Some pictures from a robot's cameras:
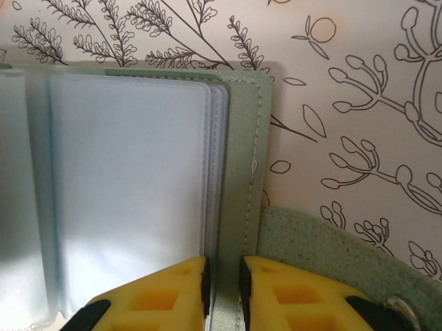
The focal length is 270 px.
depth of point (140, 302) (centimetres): 6.5
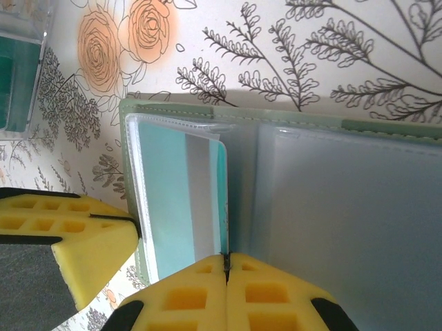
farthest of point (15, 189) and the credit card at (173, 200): point (15, 189)
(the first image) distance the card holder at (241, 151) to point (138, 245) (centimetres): 5.2
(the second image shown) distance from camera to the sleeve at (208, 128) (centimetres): 9.4
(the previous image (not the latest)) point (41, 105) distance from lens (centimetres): 9.7
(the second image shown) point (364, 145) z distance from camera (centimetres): 6.7
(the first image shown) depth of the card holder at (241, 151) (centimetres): 8.3
